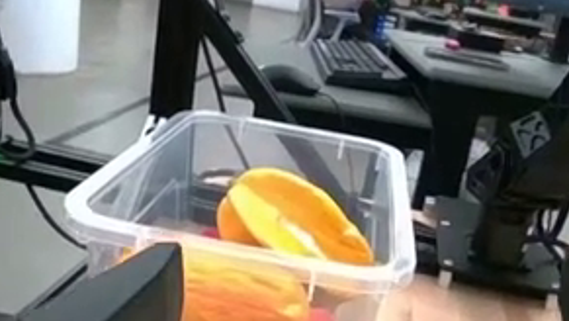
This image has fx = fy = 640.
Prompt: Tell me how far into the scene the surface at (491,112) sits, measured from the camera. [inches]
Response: 41.0

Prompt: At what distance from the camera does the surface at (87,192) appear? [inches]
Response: 14.5

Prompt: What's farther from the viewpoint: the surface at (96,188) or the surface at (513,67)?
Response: surface at (513,67)

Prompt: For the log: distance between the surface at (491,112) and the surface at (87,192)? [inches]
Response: 32.3

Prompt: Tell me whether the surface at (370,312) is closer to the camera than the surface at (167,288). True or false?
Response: False

